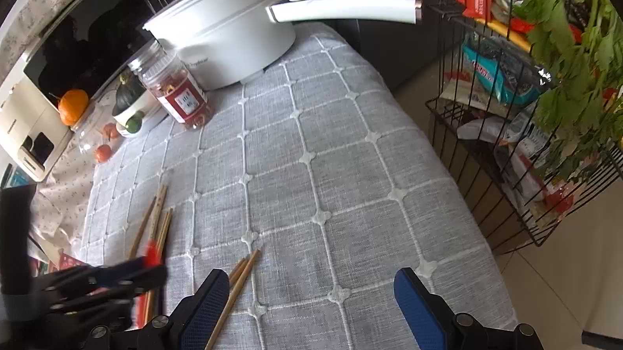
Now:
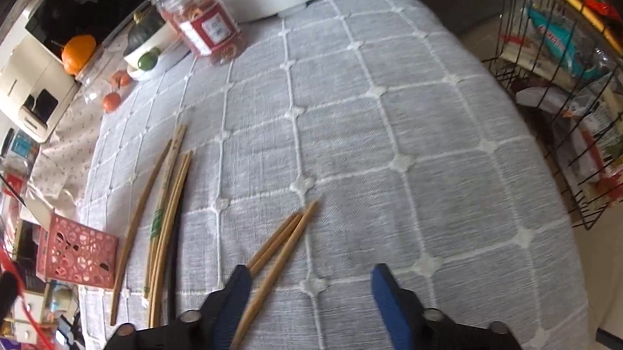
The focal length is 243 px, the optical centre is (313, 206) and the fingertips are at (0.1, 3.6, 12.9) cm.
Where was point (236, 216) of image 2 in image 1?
[204, 260]
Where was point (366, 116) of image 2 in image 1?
[298, 180]
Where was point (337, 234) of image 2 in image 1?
[273, 273]
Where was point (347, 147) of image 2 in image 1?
[282, 206]
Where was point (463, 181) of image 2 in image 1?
[371, 227]
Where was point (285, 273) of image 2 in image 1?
[237, 302]
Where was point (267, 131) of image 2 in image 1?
[226, 194]
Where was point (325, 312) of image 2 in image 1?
[265, 330]
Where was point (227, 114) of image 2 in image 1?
[197, 178]
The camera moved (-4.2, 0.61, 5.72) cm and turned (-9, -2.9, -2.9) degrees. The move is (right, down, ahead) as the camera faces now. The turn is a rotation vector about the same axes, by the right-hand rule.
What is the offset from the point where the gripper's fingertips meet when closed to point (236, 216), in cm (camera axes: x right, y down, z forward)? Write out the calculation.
Match in image 1: (204, 260)
Lens distortion: too large to triangulate
Depth ~ 18.0 cm
Right of the camera ~ -5.9 cm
Down from the camera ~ 0.7 cm
From the fingertips = (right, down, depth) - fingertips = (-5.9, 0.7, 18.0) - (0.1, 3.6, 12.9) = (-6.0, -2.9, 5.1) cm
Would closing now pinch that exact spot? no
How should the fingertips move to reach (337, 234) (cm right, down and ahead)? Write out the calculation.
Match in image 1: (273, 273)
Lens distortion: small
Corrected for the turn = (273, 273) rotated by (9, 2.9, 2.9) degrees = (284, 231)
Parallax in x = 284 - 337 = -53 px
Pixels from centre = 284 - 313 = -29 px
Depth = (focal length * move right - pixels from centre * move ahead) / parallax = (243 * (-4.2) - (-29) * 5.72) / (-53) = (-1020.6 - (-165.88)) / (-53) = -854.72 / (-53) = 16.1 cm
Right of the camera = (x - centre x) * depth / focal length = (337 - 313) * 16.1 / 243 = 1.6 cm
Down from the camera = (y - centre y) * depth / focal length = (234 - 206) * 16.1 / 243 = 1.9 cm
From the fingertips = (right, down, depth) - fingertips = (1.6, 1.9, 16.1) - (0.1, 3.6, 12.9) = (1.5, -1.7, 3.2) cm
Would closing now pinch that exact spot? no
